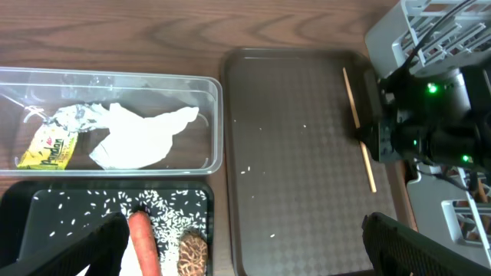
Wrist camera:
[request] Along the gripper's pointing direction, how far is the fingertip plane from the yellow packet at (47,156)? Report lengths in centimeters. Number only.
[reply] 20.9
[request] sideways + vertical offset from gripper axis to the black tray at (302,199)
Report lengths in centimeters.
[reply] 9.0 to the right, then 19.8 down
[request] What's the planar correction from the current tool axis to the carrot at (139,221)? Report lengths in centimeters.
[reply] 14.8 to the left, then 18.0 down
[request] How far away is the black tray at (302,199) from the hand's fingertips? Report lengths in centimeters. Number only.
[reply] 33.2
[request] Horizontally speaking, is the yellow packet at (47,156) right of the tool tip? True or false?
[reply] false
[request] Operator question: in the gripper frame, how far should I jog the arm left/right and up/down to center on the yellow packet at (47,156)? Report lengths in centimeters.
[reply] 26.4 to the left, then 9.3 down
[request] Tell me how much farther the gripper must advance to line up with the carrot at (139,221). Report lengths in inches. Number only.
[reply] 7.2
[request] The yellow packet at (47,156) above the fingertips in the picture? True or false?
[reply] true
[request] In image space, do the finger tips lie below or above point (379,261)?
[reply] above
